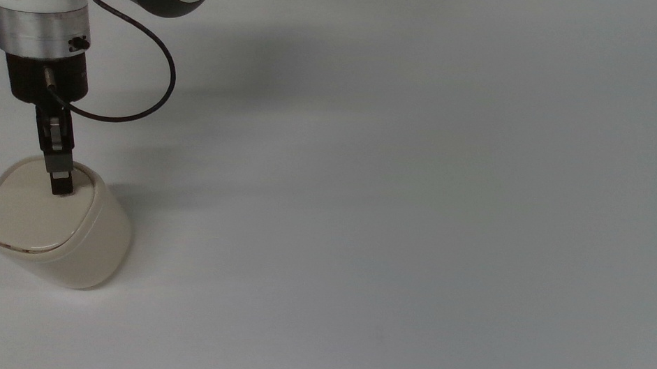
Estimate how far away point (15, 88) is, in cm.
64.8
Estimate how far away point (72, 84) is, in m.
0.662
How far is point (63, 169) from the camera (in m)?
0.706
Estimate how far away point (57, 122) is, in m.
0.669
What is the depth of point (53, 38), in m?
0.620
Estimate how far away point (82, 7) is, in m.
0.636
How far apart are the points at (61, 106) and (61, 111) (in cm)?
0.6
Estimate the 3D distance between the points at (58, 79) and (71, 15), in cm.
7.0
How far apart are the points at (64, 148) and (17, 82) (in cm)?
7.9
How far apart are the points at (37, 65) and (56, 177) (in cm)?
14.5
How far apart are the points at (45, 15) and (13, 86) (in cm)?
9.5
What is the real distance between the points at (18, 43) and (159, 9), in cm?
13.9
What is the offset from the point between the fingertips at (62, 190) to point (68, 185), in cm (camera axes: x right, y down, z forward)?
1.2, -0.6, -0.7
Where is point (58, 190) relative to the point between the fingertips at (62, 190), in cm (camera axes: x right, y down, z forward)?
0.5, -0.1, -1.8
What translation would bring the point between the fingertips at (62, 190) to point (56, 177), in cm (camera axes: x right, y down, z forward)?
0.8, -1.5, -2.6
